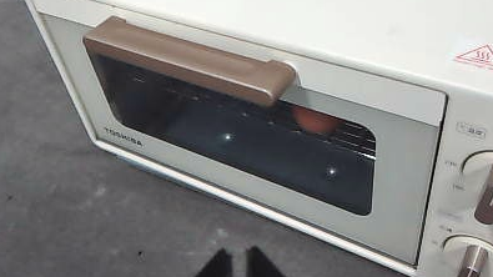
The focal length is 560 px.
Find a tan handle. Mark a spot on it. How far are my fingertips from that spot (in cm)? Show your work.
Where the fingertips would meet: pixel (240, 265), depth: about 12.3 cm
Tan handle: pixel (255, 81), depth: about 30.4 cm
Ahead = object depth - fingertip depth = 30.4 - 12.3 = 18.1 cm
Right of the fingertips: about 1.0 cm
Down from the fingertips: about -5.6 cm
Total distance = sqrt(ahead^2 + right^2 + down^2) = sqrt(18.1^2 + 1.0^2 + (-5.6)^2) = 19.0 cm
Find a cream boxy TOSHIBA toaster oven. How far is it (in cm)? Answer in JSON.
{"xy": [371, 60], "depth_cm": 28.3}
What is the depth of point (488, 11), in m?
0.30
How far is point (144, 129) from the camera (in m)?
0.48
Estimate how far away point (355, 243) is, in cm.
40.5
